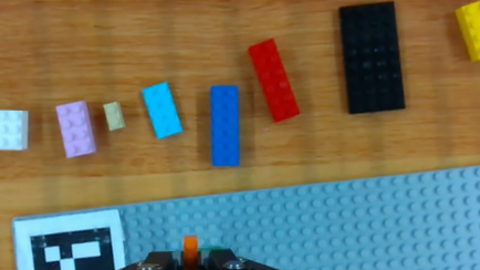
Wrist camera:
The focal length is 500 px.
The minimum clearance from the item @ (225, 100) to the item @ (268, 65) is 13 mm.
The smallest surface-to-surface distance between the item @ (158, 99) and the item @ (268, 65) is 52 mm.
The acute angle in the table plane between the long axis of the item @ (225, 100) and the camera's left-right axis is 90 degrees.
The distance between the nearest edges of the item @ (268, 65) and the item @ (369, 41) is 29 mm.
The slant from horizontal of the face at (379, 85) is 2 degrees.
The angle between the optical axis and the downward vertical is 2 degrees.
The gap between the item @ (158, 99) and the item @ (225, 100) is 18 mm.
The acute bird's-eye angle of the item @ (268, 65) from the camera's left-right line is 71 degrees.
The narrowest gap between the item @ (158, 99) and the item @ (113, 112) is 14 mm.
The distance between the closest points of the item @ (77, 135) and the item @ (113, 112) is 11 mm.
